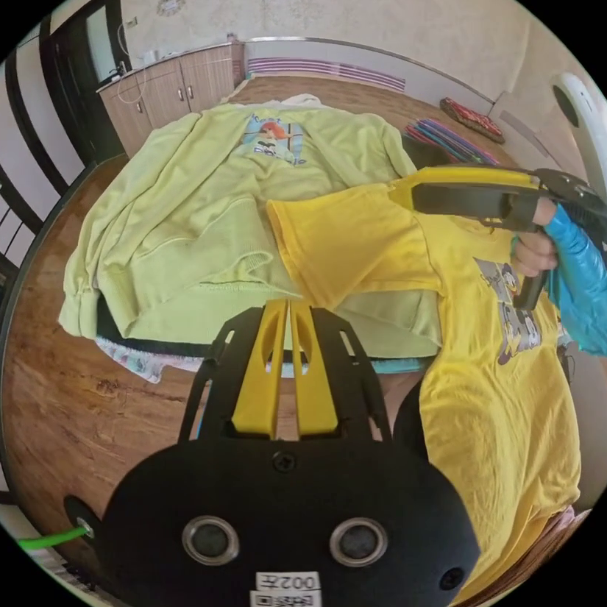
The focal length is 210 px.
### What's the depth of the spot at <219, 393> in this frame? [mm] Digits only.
68

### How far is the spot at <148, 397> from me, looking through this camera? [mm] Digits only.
771

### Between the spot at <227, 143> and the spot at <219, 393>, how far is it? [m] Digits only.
0.532

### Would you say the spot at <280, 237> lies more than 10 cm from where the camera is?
yes

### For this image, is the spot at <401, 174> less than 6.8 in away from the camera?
no

